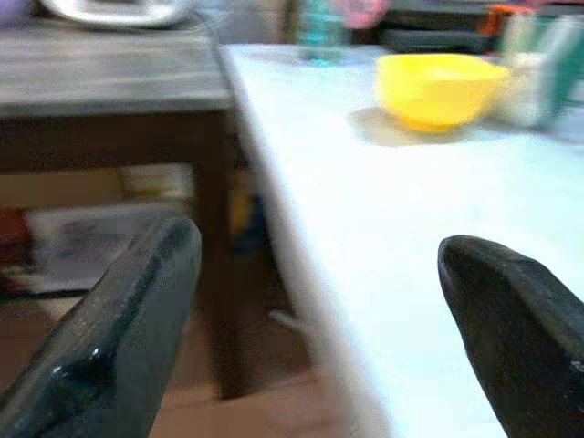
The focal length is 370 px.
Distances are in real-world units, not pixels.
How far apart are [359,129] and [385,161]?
0.240 ft

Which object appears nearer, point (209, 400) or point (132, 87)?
point (132, 87)

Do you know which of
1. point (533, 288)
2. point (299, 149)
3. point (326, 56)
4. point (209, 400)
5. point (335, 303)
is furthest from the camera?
point (209, 400)

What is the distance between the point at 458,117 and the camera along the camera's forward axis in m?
0.355

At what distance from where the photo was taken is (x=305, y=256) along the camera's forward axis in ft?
0.781

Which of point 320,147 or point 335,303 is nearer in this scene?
point 335,303

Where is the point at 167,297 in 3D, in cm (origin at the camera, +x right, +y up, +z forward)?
(-2.6, -1.6, 7.5)

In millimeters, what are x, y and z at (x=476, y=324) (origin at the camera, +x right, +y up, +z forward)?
(41, -24, 83)

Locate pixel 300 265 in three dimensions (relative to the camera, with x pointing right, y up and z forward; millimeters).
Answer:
(4, -32, 245)

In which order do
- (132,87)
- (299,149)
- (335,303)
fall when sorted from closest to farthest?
(335,303) → (299,149) → (132,87)

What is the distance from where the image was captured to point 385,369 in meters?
0.159

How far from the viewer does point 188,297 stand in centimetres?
9.1

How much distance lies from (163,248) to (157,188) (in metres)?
1.009

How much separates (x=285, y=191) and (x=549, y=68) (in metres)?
0.291

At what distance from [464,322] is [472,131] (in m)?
0.357

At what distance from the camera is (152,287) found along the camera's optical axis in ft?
0.224

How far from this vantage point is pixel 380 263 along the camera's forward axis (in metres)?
0.218

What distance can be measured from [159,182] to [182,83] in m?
0.606

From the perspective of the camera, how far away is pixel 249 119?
0.426 meters

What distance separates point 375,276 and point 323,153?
158 millimetres

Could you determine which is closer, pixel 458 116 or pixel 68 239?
pixel 458 116

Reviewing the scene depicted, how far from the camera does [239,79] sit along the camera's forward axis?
51.8 cm

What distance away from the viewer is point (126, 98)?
40.5 centimetres
